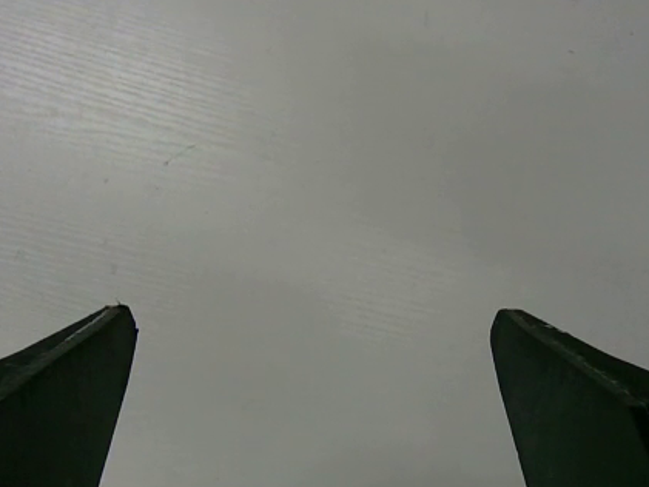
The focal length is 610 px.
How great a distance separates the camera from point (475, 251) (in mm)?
361

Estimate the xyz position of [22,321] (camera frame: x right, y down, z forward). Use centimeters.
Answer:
(-17.0, 4.4, 33.6)

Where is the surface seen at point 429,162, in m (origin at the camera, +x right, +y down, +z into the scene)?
(0.062, -0.048, 0.361)

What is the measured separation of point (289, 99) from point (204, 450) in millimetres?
207

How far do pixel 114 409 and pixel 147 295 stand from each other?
21.2 cm

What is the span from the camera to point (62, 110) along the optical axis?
343 mm

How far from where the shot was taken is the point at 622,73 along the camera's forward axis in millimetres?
375

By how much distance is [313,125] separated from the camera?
35.6cm

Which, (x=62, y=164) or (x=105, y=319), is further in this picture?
(x=62, y=164)

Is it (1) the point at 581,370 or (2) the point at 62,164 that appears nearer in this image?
(1) the point at 581,370

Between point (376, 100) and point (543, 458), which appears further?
point (376, 100)

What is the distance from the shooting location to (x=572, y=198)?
36.8cm

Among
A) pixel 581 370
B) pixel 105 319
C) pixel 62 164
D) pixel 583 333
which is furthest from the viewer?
pixel 583 333

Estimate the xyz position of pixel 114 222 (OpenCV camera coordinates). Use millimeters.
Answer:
(-120, -12, 343)

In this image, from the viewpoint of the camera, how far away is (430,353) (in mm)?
355

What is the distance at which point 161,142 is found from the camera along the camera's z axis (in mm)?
348

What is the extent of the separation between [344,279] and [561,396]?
247mm

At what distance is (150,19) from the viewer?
0.35 meters

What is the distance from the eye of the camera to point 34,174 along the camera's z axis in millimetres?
340

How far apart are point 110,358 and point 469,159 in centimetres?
27.6

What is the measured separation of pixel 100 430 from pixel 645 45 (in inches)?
15.21

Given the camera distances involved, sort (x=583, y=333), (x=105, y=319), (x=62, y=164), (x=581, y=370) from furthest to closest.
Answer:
(x=583, y=333), (x=62, y=164), (x=105, y=319), (x=581, y=370)

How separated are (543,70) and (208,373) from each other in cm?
26.9
